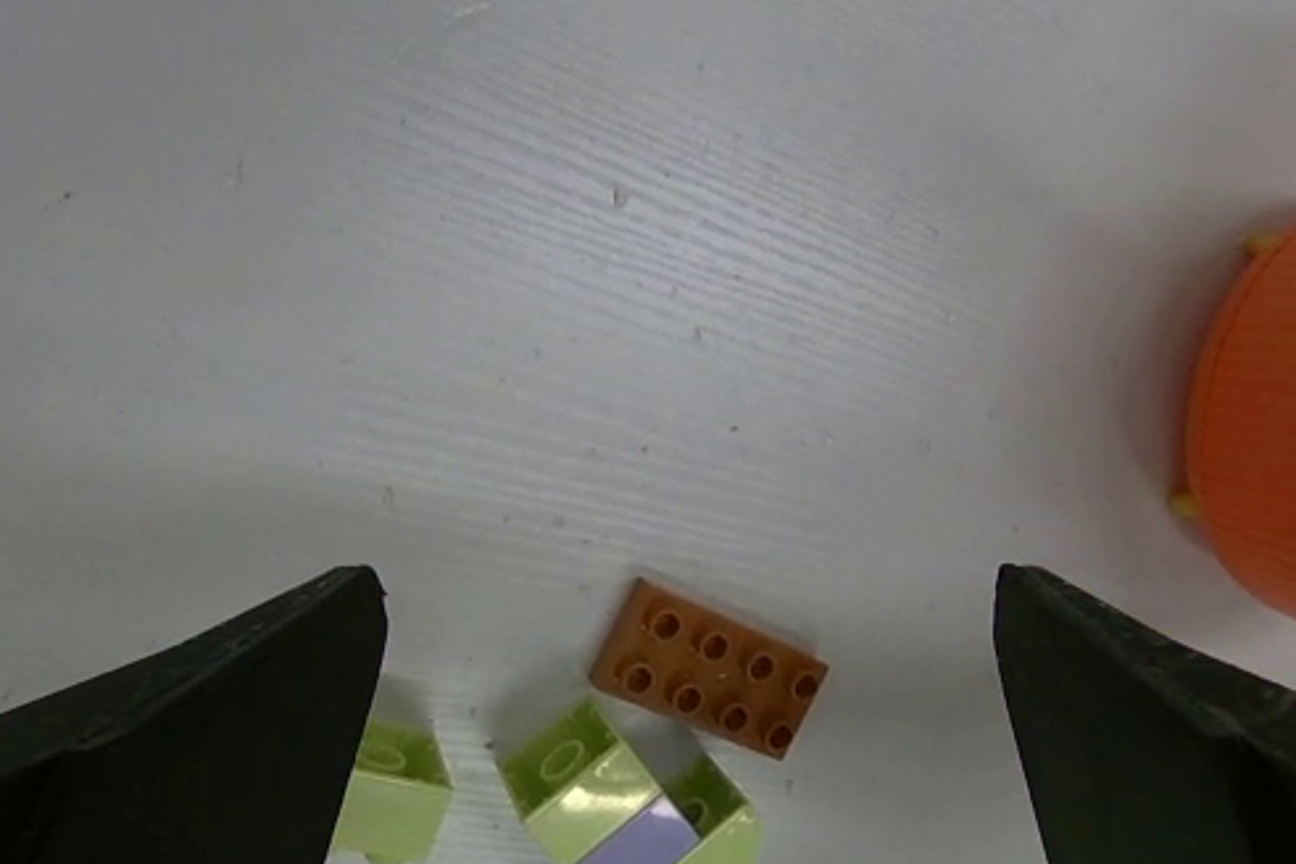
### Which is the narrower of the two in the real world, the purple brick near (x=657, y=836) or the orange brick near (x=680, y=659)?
The purple brick

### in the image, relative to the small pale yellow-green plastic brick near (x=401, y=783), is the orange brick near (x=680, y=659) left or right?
Right

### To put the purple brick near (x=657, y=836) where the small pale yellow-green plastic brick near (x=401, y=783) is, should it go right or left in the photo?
Left

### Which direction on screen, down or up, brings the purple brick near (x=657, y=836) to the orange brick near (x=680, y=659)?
Up

